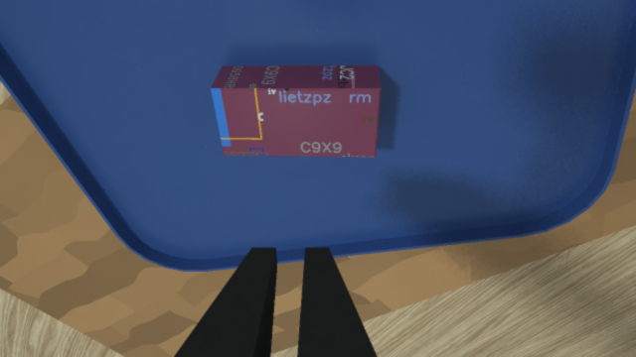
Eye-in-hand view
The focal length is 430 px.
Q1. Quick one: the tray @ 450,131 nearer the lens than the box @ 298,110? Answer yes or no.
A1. No.

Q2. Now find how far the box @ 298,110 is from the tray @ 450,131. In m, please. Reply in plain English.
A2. Taking depth into account, the tray @ 450,131 and the box @ 298,110 are 0.090 m apart.

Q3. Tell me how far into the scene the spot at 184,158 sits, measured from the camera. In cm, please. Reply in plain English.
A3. Looking through the camera, the spot at 184,158 is about 26.0 cm away.

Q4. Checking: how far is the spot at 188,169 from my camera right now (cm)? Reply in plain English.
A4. The spot at 188,169 sits 26.5 cm from the camera.

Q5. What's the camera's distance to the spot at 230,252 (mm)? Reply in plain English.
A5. In camera coordinates, the spot at 230,252 has a depth of 313 mm.

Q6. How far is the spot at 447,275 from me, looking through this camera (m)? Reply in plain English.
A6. The camera is separated from the spot at 447,275 by 0.320 m.

